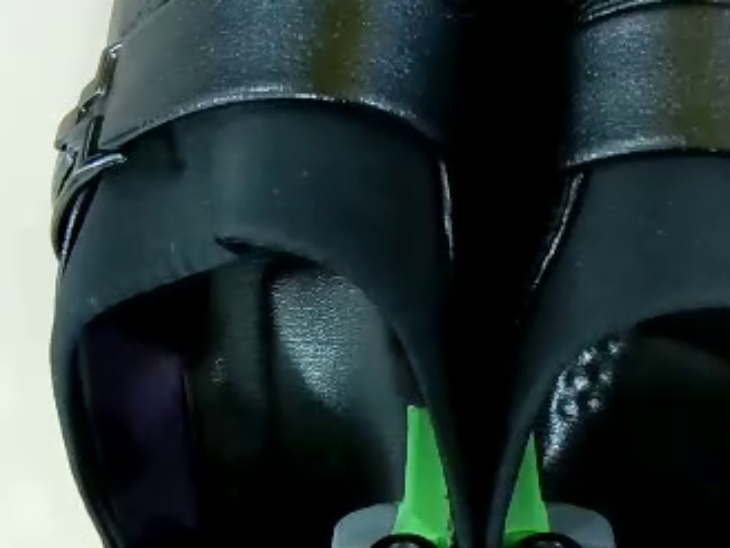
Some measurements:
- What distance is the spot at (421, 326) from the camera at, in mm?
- 95 millimeters.
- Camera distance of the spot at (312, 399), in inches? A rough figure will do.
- 5 inches.
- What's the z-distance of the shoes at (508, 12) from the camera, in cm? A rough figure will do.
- 11 centimeters.
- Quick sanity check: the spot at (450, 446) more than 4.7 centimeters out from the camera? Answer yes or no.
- Yes.
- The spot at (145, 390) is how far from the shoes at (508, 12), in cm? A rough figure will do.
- 8 centimeters.
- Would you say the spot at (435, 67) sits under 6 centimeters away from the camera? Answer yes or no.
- No.
